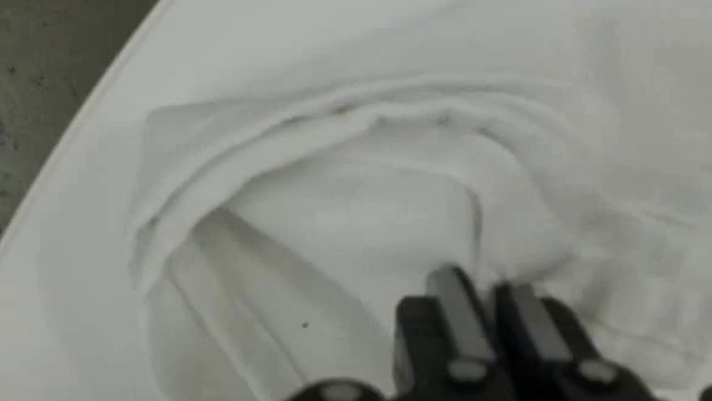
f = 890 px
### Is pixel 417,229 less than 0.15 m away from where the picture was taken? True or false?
False.

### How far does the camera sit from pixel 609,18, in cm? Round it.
19 cm.

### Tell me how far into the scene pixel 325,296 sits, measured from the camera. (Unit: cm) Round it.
20 cm.

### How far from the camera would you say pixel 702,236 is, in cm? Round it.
19 cm.

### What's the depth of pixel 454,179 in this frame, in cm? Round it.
19 cm.

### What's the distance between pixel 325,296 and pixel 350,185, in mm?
27 mm.

